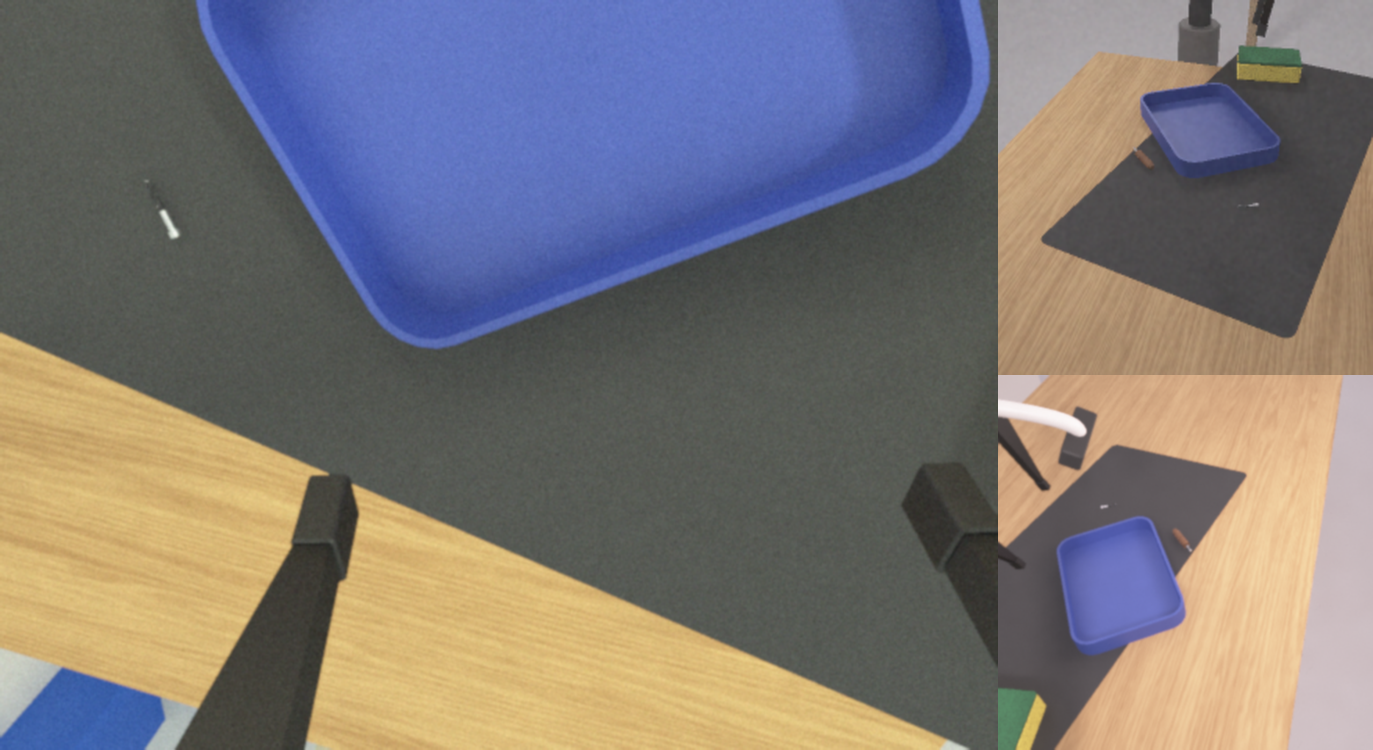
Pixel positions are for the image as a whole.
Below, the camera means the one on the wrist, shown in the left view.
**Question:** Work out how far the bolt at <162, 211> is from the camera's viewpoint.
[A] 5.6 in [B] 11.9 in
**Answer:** B

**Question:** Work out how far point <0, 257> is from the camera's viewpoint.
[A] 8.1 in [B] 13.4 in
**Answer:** B

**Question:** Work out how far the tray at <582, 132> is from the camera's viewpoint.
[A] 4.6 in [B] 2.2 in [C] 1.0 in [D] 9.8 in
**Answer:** D

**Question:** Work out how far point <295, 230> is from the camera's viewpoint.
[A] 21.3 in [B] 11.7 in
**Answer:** B

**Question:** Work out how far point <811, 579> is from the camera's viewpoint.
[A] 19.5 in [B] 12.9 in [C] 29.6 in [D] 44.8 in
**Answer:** B

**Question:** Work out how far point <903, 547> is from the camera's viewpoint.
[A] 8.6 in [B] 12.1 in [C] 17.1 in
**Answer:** B

